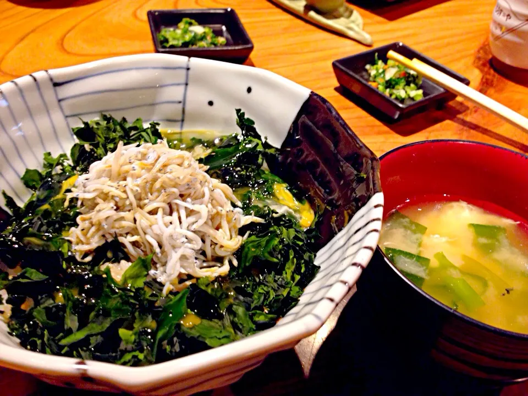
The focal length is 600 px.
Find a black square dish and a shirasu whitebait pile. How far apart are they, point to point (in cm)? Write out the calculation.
Black square dish: at (380, 100), depth ≈ 40.7 cm
Shirasu whitebait pile: at (158, 213), depth ≈ 27.8 cm
Difference across the image ≈ 14.7 cm
Depth difference = 40.7 - 27.8 = 12.9 cm
Straight-line distance = √(difference across the image² + depth difference²) = √(14.7² + 12.9²) = 19.6 cm
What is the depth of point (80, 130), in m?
0.322
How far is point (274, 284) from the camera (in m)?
0.277
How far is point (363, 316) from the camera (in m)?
0.294
